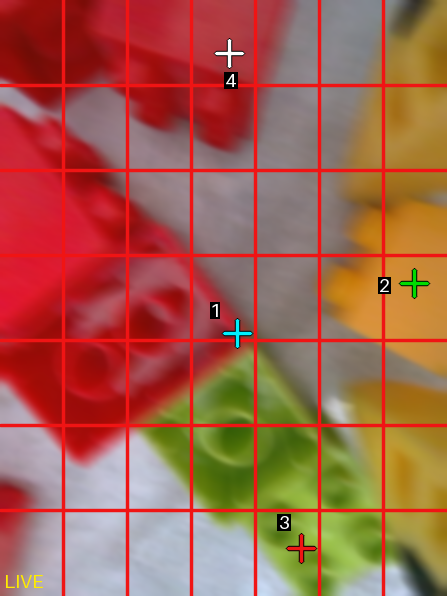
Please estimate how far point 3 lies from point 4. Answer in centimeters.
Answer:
10.7 centimetres
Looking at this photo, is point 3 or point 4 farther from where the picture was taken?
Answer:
Point 3
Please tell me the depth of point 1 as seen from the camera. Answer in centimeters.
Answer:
7.5 centimetres
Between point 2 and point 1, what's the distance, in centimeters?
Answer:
3.8 centimetres
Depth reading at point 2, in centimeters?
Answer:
7.5 centimetres
